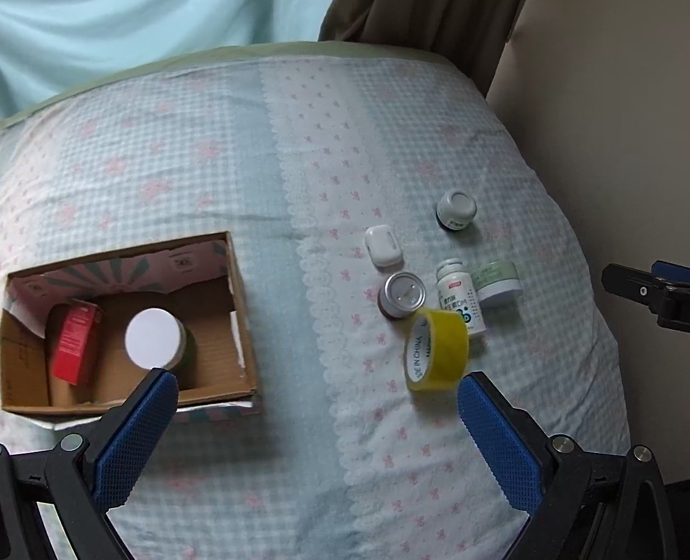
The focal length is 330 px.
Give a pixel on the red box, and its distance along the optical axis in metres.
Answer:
(75, 340), 0.295 metres

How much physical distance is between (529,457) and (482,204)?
514mm

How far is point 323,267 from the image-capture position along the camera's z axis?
17.22 inches

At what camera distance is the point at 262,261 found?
0.426 m

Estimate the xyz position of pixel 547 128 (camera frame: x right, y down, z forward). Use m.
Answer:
(0.530, -0.386, 0.679)

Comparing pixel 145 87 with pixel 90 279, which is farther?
pixel 145 87

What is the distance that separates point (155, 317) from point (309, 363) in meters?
0.187

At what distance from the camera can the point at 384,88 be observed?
0.595 metres

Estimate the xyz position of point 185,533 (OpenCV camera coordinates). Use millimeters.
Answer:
(-177, 298, 269)

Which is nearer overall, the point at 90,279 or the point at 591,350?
the point at 90,279

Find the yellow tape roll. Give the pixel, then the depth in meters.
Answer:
(438,352), 0.325 meters

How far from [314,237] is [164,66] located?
1.832 feet

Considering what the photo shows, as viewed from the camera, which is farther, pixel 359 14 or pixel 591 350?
pixel 359 14

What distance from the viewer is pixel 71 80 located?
2.043 ft

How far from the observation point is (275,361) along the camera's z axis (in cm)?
38.2

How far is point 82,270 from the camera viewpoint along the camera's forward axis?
11.73 inches

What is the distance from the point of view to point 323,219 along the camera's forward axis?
461 mm

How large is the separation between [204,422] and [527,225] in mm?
577

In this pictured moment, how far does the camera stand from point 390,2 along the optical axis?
0.579 metres
